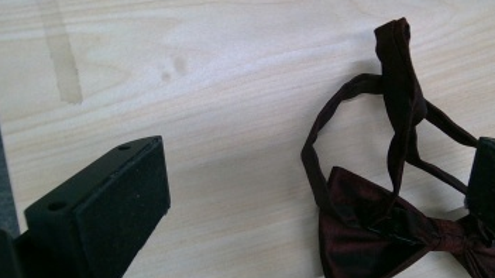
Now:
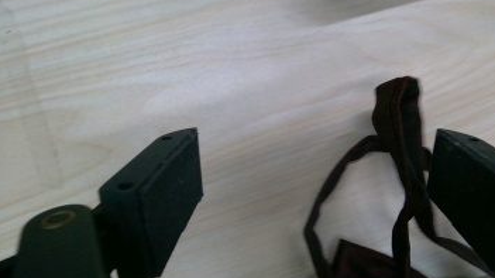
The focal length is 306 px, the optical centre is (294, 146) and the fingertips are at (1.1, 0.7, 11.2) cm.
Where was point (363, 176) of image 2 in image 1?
[356, 114]
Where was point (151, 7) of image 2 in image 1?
out of view
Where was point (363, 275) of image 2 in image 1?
[352, 197]
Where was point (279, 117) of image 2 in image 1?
[283, 57]
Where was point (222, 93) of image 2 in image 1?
[232, 32]
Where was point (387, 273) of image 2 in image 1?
[374, 196]
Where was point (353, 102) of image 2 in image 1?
[349, 50]
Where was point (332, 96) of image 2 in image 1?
[331, 43]
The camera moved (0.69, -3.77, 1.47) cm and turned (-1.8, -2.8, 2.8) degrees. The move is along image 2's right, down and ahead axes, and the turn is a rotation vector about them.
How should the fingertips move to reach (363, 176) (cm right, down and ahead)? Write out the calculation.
Match in image 1: (356, 114)
Lens distortion: small
Without the rotation = (356, 114) rotated by (1.8, 2.8, -2.8) degrees = (370, 100)
Parallax in y = 100 - 176 = -76 px
Pixels from centre = 100 - 146 = -46 px
Depth = (focal length * move down - pixels from centre * move ahead) / parallax = (306 * (-3.77) - (-46) * 1.47) / (-76) = (-1153.62 - (-67.62)) / (-76) = -1086 / (-76) = 14.3 cm
Right of the camera = (x - centre x) * depth / focal length = (363 - 294) * 14.3 / 306 = 3.2 cm
Down from the camera = (y - centre y) * depth / focal length = (176 - 146) * 14.3 / 306 = 1.4 cm
From the fingertips = (right, down, depth) - fingertips = (3.2, 1.4, 14.3) - (1.1, 0.7, 11.2) = (2.1, 0.7, 3.1) cm
Would closing now pinch that exact spot? no
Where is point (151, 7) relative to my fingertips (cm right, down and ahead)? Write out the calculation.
Match in image 1: out of view, so can't triangulate
Depth by eye ~ 14.2 cm
Right of the camera = (x - centre x) * depth / focal length = (151 - 294) * 14.2 / 306 = -6.6 cm
Down from the camera = (y - centre y) * depth / focal length = (7 - 146) * 14.2 / 306 = -6.5 cm
From the fingertips = (right, down, depth) - fingertips = (-6.6, -6.5, 14.2) - (1.1, 0.7, 11.2) = (-7.7, -7.2, 3.0) cm
Would closing now pinch that exact spot? no
